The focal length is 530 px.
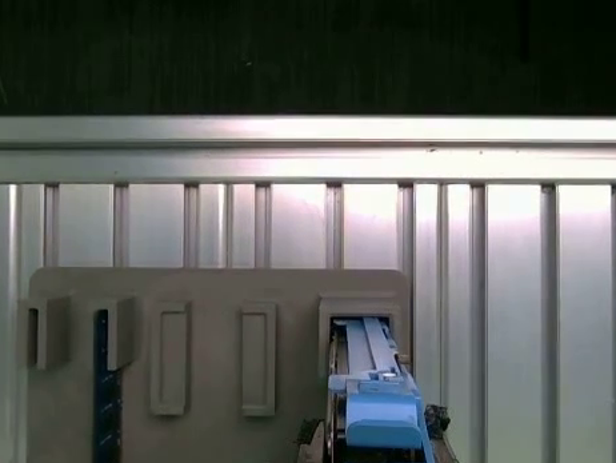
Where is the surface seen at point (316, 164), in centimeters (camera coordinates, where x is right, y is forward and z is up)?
(0.5, 29.3, 3.7)

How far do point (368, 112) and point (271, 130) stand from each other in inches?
33.29

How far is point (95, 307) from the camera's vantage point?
0.883 feet

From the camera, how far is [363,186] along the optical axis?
292 mm

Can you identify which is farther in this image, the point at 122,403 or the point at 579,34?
the point at 579,34

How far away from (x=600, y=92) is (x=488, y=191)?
3.215 ft

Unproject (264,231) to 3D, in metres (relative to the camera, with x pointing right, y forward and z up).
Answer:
(-0.024, 0.295, 0.000)

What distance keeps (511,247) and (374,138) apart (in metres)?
0.098

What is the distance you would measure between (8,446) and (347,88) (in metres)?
0.940

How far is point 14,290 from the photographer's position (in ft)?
0.991

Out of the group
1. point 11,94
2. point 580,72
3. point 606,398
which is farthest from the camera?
point 11,94

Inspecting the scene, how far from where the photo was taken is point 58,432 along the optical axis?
0.967ft

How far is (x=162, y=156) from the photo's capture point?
0.979 ft

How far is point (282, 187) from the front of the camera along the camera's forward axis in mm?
295

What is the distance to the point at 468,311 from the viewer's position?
0.949ft

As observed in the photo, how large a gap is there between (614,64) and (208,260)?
1.114m

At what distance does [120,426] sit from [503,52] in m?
1.063

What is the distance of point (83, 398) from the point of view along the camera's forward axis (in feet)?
0.963

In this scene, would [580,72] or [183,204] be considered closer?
[183,204]

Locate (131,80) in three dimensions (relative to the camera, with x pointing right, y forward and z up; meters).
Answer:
(-0.377, 1.141, 0.323)

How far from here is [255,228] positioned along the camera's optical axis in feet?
0.970

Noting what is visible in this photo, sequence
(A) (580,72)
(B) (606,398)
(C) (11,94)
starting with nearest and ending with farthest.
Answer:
(B) (606,398) → (A) (580,72) → (C) (11,94)

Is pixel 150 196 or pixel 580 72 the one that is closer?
pixel 150 196
